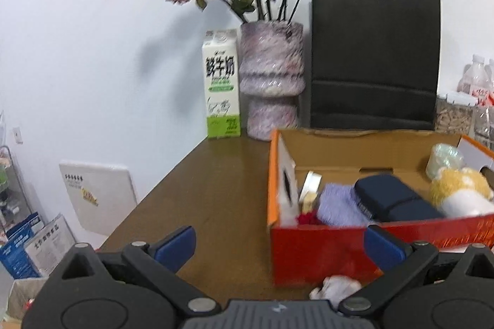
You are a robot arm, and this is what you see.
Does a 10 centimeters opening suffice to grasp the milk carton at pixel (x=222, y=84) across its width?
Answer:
yes
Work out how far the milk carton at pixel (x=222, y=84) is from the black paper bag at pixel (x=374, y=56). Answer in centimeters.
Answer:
31.0 centimeters
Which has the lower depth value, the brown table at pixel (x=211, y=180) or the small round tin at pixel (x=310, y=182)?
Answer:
the small round tin
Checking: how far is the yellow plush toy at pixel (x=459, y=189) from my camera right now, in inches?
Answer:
10.0 inches
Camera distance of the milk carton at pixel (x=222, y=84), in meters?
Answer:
0.524 meters
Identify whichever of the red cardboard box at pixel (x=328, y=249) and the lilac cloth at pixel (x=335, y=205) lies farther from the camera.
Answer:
the lilac cloth
